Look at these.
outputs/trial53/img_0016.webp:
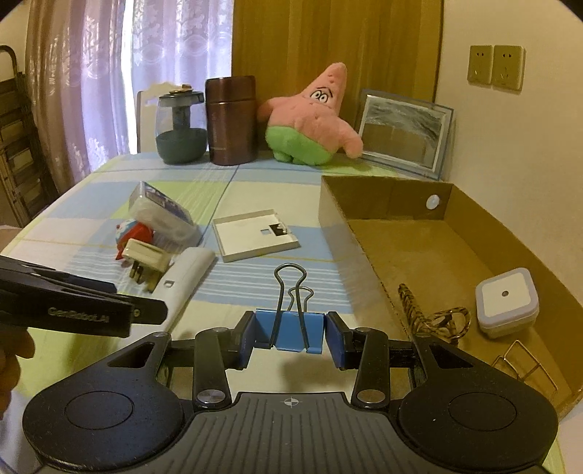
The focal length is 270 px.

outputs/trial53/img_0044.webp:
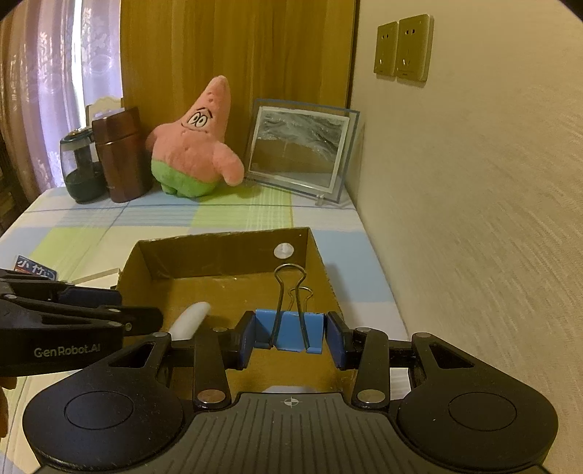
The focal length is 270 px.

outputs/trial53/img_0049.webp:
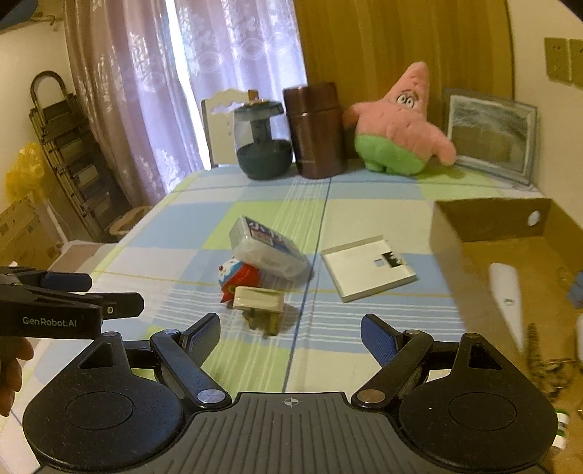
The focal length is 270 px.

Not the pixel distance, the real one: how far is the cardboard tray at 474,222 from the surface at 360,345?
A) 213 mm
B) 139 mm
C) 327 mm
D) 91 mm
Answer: A
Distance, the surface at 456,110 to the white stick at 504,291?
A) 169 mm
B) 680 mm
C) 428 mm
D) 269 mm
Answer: C
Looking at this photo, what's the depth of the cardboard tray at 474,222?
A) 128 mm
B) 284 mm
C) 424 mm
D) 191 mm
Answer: B
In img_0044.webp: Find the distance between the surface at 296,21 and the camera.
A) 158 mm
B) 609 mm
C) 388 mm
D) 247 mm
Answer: C
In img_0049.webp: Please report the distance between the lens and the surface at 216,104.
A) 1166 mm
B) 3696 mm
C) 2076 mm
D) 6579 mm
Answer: A
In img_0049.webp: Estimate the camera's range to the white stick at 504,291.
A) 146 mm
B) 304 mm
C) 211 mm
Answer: C
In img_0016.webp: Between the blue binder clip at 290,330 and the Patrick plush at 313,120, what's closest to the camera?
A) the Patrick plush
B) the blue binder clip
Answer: B
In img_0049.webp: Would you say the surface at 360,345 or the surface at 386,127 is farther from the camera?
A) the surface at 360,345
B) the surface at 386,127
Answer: B
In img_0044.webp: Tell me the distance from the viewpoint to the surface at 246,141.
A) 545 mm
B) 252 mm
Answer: A
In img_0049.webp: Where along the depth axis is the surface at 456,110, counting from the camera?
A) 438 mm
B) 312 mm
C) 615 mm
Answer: A
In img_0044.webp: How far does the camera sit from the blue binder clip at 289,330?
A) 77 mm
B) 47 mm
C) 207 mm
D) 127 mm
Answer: D
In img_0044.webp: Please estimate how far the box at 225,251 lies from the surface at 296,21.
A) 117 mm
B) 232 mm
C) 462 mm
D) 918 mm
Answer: C
